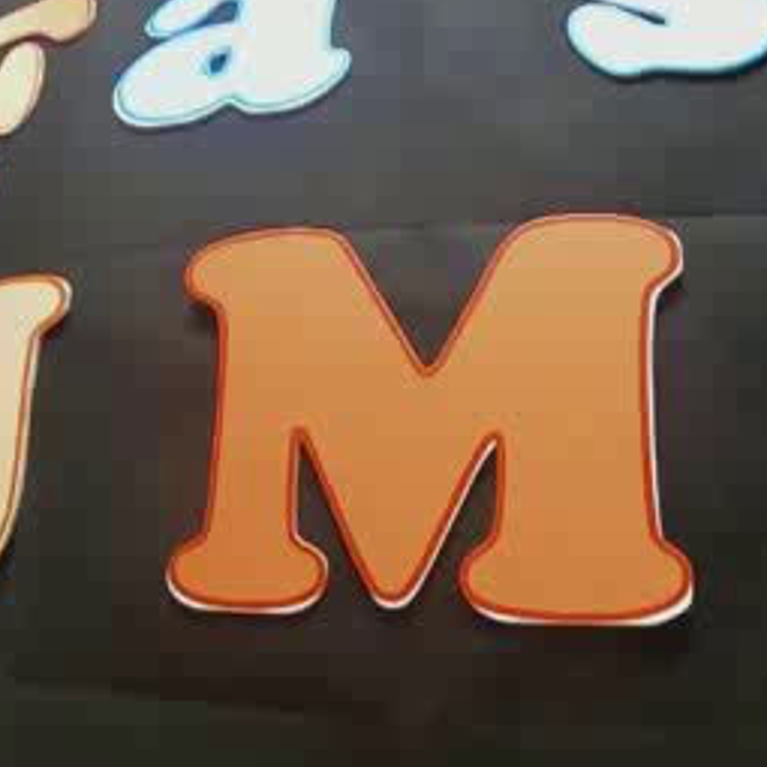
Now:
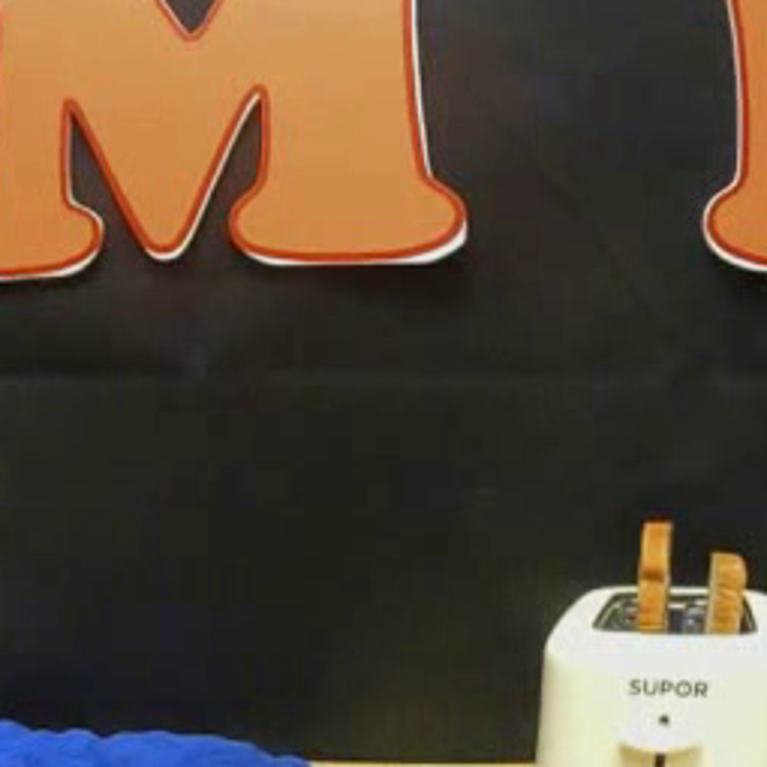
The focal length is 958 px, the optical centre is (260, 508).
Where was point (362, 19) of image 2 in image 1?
[600, 365]
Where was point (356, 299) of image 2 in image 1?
[576, 652]
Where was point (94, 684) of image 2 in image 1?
out of view
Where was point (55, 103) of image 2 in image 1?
[284, 430]
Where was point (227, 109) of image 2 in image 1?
[461, 455]
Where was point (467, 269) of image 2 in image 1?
[688, 628]
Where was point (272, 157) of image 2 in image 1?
[505, 510]
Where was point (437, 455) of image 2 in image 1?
out of view
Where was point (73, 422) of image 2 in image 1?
[284, 747]
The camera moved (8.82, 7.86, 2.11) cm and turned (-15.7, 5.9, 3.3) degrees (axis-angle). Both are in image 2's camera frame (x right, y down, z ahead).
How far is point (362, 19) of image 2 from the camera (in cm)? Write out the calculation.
In image 1: (600, 365)
Lens distortion: too large to triangulate
Depth ≈ 58.2 cm
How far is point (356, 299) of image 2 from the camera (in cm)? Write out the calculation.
In image 1: (576, 652)
Lens distortion: too large to triangulate
Depth ≈ 61.9 cm
